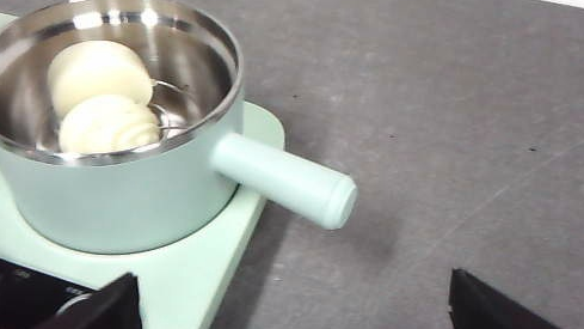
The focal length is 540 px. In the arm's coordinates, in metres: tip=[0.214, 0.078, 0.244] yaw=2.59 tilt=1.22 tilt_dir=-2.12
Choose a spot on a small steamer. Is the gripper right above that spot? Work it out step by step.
Small steamer: pixel (129, 192)
Spot straight below the gripper: below the image
Error right in the image ≈ -0.089 m
Error up in the image ≈ 0.133 m
Image right, in the arm's axes = (cos(yaw), sin(yaw)) = (cos(2.59), sin(2.59)) = (-0.852, 0.524)
Image up, in the arm's axes = (-sin(yaw), cos(yaw)) = (-0.524, -0.852)
Move = error right × image right + error up × image up = -0.089 × (-0.852, 0.524) + 0.133 × (-0.524, -0.852) = (0.006, -0.160) m
New position = tip + move = (0.214, 0.078) + (0.006, -0.160) = (0.220, -0.082) m
Length of the move = √(0.006² + (-0.160)²) = 0.160 m
Lined up (within 0.02 m)? 0.160 ≥ 0.02, so no
